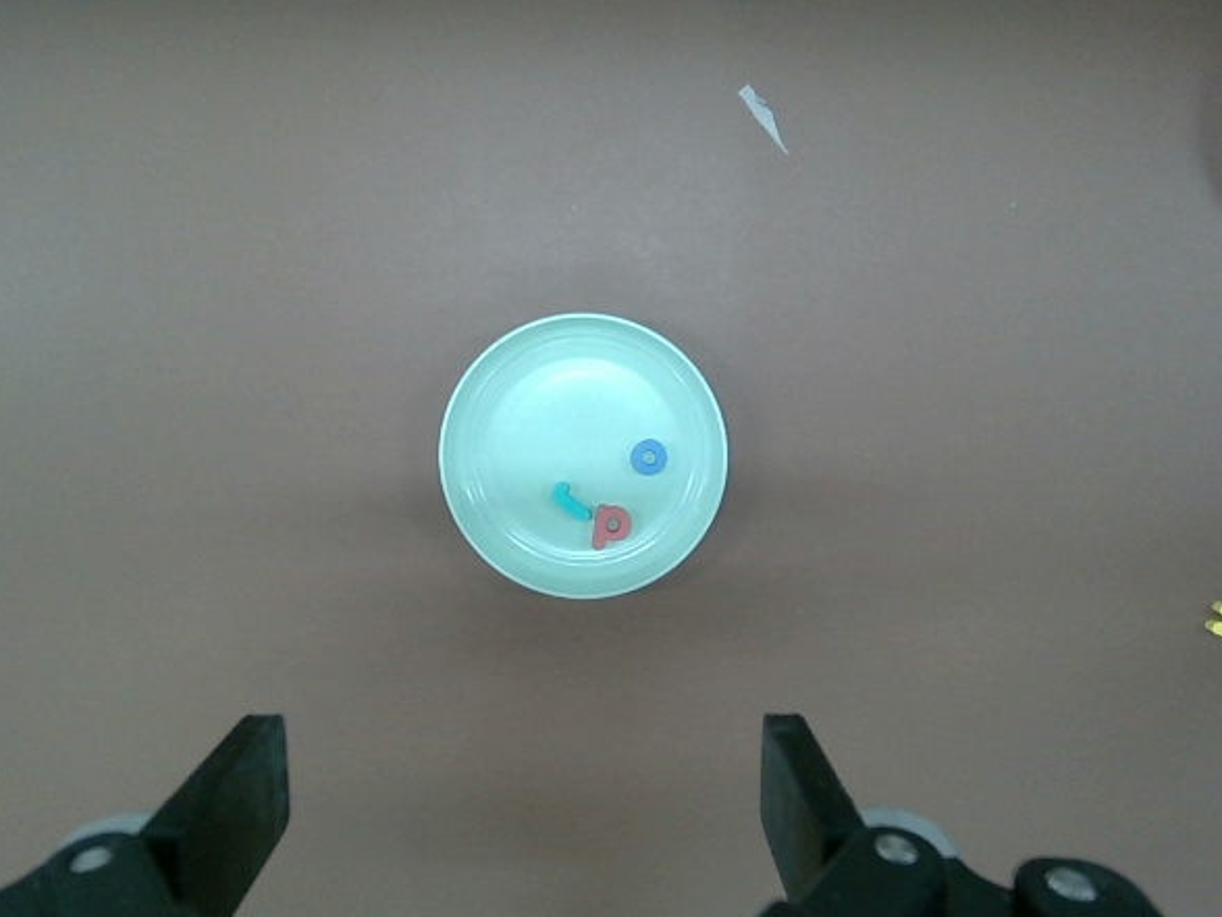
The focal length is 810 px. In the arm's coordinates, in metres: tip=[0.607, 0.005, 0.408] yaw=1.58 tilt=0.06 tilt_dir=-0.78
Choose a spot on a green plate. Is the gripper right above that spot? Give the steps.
Green plate: pixel (582, 448)
Where the gripper would land: (590, 437)
Offset right in the picture ~ -0.005 m
Offset up in the picture ~ -0.007 m
Picture right, in the arm's axes = (cos(yaw), sin(yaw)) = (cos(1.58), sin(1.58)) = (-0.009, 1.000)
Picture up, in the arm's axes = (-sin(yaw), cos(yaw)) = (-1.000, -0.009)
Move = offset right * picture right + offset up * picture up = -0.005 * (-0.009, 1.000) + (-0.007) * (-1.000, -0.009) = (0.007, -0.005) m
Goal = tip + move = (0.607, 0.005) + (0.007, -0.005) = (0.614, 0.000) m
Length of the move = sqrt(0.007**2 + (-0.005)**2) = 0.009 m
Lined up (within 0.02 m)? 0.009 < 0.02, so yes
